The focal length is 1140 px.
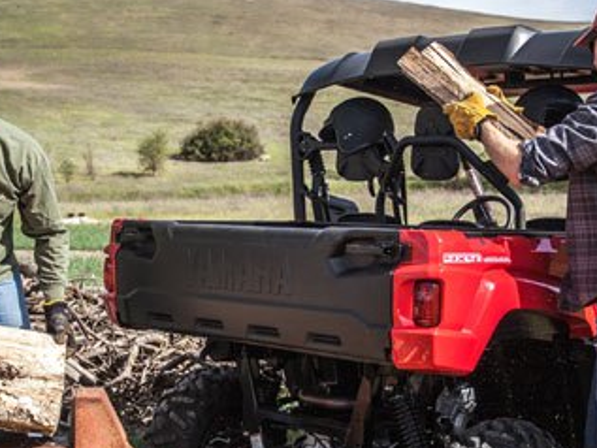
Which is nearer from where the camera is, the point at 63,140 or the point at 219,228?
the point at 219,228

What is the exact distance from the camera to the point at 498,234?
408 cm

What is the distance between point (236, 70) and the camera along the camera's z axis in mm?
77532

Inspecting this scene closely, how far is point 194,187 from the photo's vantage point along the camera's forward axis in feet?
135

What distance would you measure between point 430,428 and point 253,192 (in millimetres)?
34478

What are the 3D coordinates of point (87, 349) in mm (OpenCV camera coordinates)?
(-1349, 800, 7253)

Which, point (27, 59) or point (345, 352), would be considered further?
point (27, 59)

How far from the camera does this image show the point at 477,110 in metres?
3.81

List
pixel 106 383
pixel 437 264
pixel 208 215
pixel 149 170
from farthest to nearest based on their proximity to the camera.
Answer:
1. pixel 149 170
2. pixel 208 215
3. pixel 106 383
4. pixel 437 264

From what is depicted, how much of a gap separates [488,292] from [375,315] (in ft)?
1.23

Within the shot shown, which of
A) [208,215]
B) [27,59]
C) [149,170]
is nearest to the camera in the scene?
[208,215]

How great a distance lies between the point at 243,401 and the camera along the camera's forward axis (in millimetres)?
4645

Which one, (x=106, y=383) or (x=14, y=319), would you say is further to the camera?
(x=106, y=383)

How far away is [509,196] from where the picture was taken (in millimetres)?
4370

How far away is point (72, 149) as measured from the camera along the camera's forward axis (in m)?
52.8

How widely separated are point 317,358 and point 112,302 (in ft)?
3.00

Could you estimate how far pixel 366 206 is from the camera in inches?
822

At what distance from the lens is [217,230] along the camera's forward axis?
4.29m

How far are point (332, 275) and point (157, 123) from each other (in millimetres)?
58865

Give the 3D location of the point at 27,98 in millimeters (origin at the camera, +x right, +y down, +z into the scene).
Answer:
(-15468, -7125, 65496)

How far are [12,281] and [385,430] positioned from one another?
1730mm

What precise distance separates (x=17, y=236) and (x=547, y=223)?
1992 centimetres

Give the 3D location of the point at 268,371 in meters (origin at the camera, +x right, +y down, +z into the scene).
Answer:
(-0.13, 0.64, 4.94)
